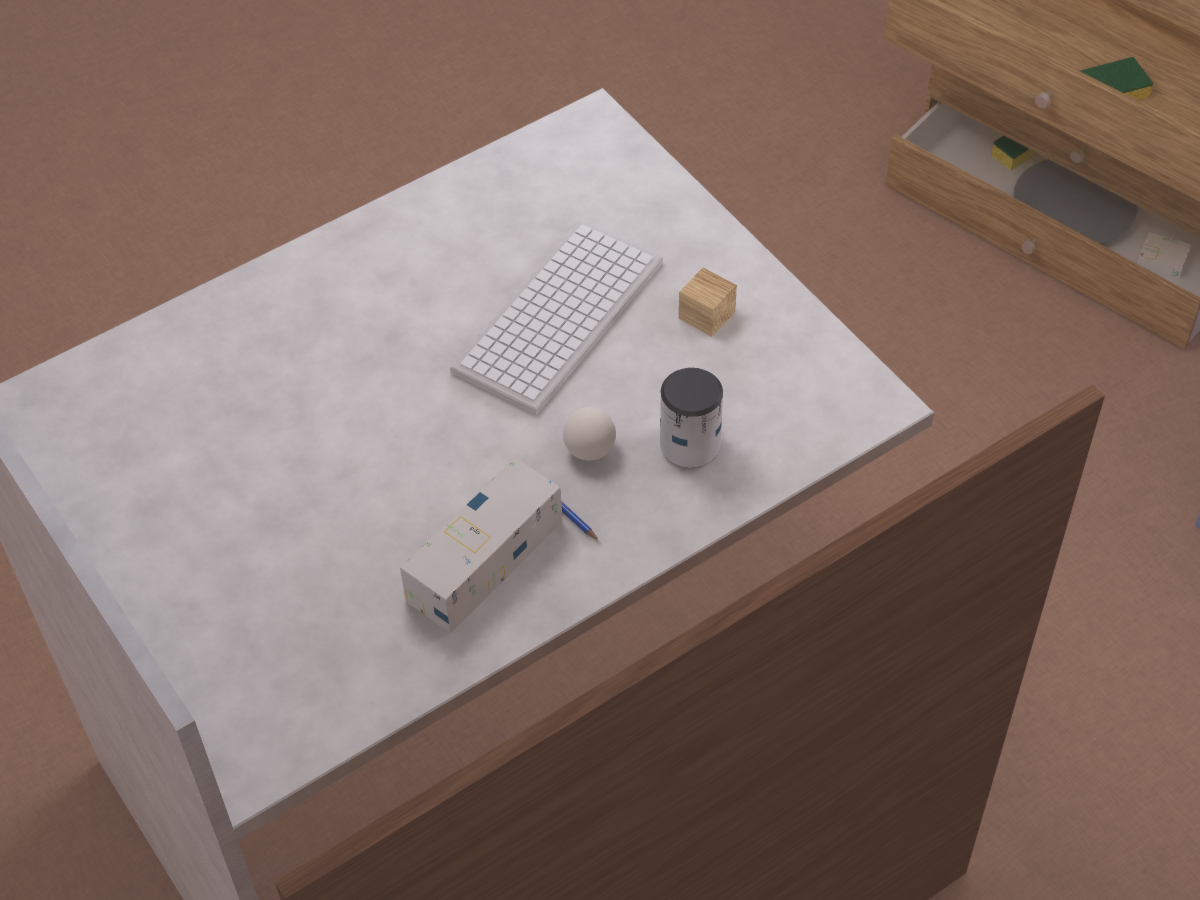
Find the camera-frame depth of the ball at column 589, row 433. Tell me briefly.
Roughly 2.41 m from the viewpoint.
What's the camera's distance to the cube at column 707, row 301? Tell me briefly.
The depth is 2.54 m.
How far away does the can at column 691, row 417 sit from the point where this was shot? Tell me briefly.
2.37 m, roughly.
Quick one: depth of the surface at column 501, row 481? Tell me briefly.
2.35 m or so.
